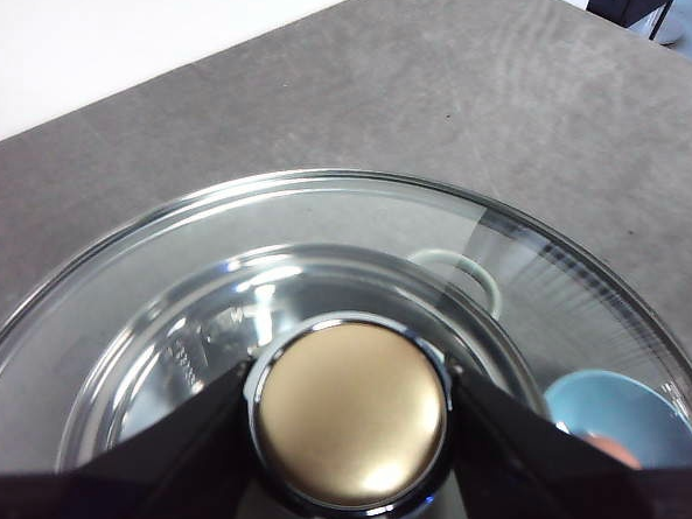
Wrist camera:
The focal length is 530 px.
please estimate depth for the surface at (193, 135)
Answer in metres. Digits only.
0.597

How far away from the viewer does the surface at (204, 107) sit? Answer in metres. Digits only.
0.630

Depth to the surface at (42, 337), please. Answer in metres. Digits only.
0.167

Which object has the greater depth, the surface at (608, 392) or the surface at (529, 76)?
surface at (529, 76)

